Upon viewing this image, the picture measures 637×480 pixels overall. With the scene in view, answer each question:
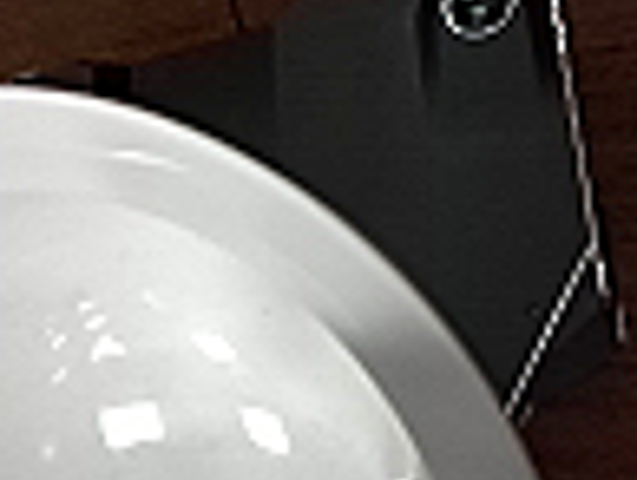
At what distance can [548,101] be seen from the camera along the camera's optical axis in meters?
0.398

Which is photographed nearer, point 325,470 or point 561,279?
point 325,470

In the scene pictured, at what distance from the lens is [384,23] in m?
0.459

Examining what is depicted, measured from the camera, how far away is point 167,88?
58.8cm

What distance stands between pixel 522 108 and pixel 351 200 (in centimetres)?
13.6

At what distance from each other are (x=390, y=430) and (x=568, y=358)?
0.295 meters

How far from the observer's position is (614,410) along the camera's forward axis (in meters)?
0.583

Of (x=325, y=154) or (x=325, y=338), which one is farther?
(x=325, y=154)

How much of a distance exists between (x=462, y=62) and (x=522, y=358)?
21.4 centimetres

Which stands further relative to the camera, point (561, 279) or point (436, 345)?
point (561, 279)

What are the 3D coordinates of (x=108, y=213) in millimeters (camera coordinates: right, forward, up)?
(-48, 141, 6)

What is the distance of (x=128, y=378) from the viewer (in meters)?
0.153

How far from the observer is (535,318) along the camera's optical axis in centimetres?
36.7

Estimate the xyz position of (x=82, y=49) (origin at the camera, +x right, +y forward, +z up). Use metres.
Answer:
(-0.338, 0.888, 0.274)

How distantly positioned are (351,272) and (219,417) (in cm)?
5.9

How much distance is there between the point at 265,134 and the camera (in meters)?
0.514

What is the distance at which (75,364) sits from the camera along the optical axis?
6.11 inches
